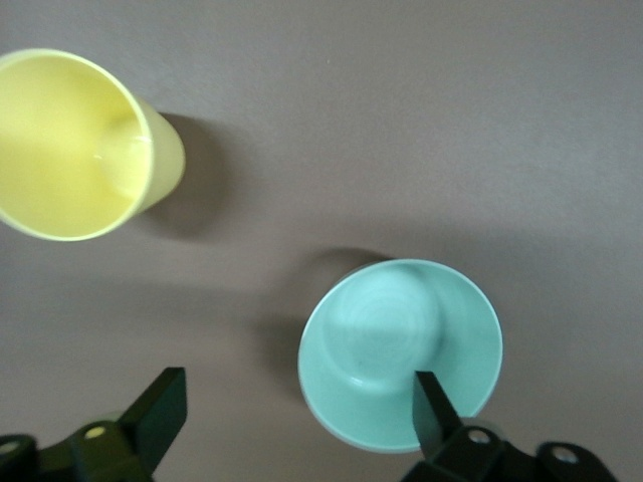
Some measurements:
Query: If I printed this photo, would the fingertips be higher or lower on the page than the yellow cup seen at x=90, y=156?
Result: lower
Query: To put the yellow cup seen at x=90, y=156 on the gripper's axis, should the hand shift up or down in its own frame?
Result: up
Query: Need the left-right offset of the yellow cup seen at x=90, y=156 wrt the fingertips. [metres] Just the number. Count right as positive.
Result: -0.128
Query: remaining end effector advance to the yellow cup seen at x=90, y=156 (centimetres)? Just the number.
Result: 7.4
